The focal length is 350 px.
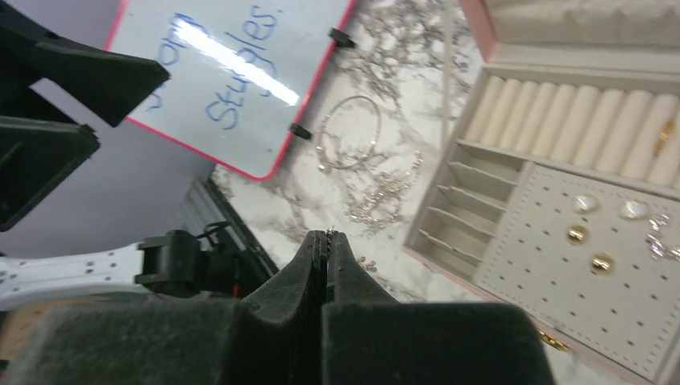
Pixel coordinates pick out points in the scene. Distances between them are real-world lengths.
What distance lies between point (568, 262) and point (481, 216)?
76 millimetres

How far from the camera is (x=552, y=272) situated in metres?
0.220

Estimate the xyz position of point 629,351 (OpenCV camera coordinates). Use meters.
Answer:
(0.158, 0.087, 0.187)

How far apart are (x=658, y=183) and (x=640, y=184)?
12 millimetres

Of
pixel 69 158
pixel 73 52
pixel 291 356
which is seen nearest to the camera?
pixel 291 356

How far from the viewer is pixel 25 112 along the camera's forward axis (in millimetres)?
233

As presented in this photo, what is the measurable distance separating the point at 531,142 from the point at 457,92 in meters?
0.152

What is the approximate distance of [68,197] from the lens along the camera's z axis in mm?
663

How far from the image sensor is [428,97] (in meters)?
0.415

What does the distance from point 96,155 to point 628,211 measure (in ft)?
2.558

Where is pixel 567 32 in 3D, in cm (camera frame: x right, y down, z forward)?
(15.2, -10.7, 23.0)

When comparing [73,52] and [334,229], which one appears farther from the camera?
[334,229]

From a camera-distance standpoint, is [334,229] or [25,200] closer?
[25,200]

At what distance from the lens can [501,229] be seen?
9.76 inches

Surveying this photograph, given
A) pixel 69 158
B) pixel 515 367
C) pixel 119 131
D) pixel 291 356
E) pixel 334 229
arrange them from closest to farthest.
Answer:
1. pixel 515 367
2. pixel 291 356
3. pixel 69 158
4. pixel 334 229
5. pixel 119 131

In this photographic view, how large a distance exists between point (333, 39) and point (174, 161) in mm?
441

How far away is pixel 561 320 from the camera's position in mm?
210

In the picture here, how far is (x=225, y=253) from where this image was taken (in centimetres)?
58.6

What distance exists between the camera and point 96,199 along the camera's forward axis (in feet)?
2.271

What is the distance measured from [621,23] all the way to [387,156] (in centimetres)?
26.2

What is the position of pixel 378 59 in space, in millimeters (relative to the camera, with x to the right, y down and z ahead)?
(53, -186, 487)

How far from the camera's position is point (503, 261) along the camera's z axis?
241 mm
